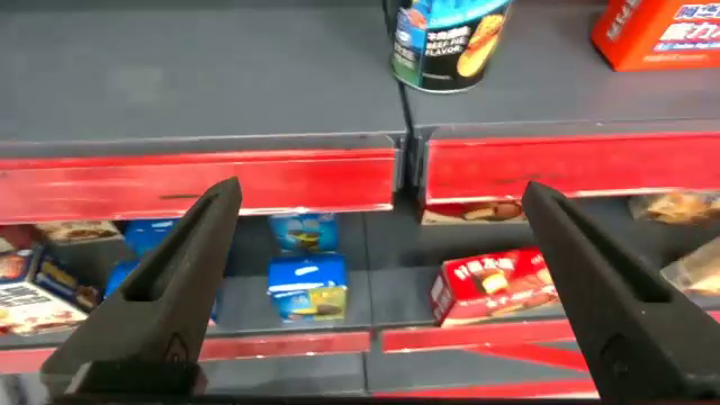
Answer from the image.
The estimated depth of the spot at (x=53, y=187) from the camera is 21.3 centimeters.
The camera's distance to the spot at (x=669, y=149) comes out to 22.1 centimeters.
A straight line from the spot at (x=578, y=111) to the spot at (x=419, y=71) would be 10.1 centimeters long.
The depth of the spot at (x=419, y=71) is 22.4 centimeters.
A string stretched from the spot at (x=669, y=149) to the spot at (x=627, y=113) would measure 3.3 centimeters.
